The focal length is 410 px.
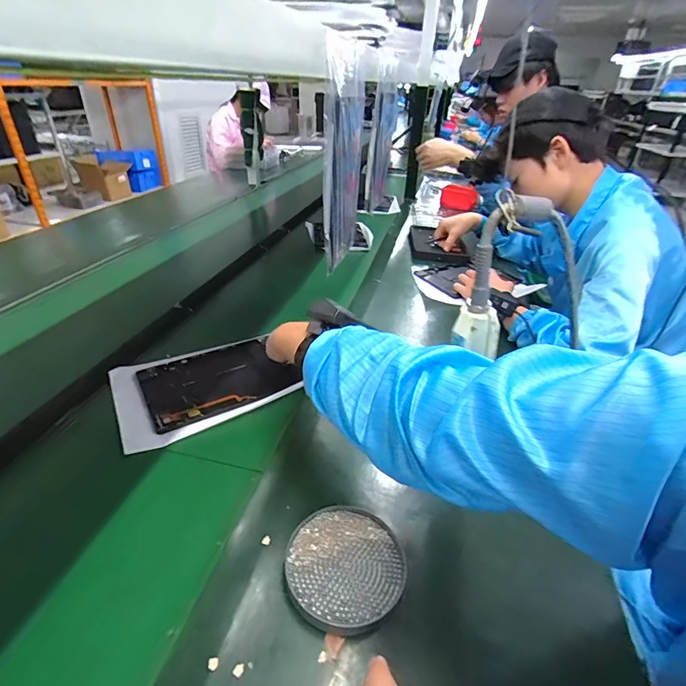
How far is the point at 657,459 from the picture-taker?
0.19m

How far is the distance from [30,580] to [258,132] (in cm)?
174.9

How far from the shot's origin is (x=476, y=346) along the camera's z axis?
0.36m

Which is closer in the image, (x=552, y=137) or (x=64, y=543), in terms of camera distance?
(x=64, y=543)

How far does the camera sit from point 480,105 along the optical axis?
2.43 m

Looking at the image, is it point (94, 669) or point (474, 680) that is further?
point (474, 680)

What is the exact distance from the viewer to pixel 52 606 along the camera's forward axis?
0.36 meters

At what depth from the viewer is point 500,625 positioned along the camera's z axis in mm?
390

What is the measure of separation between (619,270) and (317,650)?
28.67 inches

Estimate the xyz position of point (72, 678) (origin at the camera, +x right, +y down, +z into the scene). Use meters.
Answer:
(-0.213, 0.265, 0.320)

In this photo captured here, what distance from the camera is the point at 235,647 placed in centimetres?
34.0

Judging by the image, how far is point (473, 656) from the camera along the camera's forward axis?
37.8 cm

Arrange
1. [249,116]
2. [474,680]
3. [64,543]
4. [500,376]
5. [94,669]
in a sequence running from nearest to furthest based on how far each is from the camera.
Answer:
[500,376]
[94,669]
[474,680]
[64,543]
[249,116]

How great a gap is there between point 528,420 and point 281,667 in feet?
0.94

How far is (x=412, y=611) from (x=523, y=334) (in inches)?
20.47

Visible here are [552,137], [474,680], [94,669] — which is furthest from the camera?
[552,137]

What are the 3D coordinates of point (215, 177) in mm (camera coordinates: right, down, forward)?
(-831, -1077, 2638)

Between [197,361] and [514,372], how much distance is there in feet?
1.79

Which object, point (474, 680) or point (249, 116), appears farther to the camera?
point (249, 116)

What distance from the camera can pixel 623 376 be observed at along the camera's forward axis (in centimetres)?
21.8

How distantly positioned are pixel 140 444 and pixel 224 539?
183 millimetres

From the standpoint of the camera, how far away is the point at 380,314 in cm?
85.8

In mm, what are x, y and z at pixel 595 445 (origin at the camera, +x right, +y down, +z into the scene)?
(132, 54, 213)
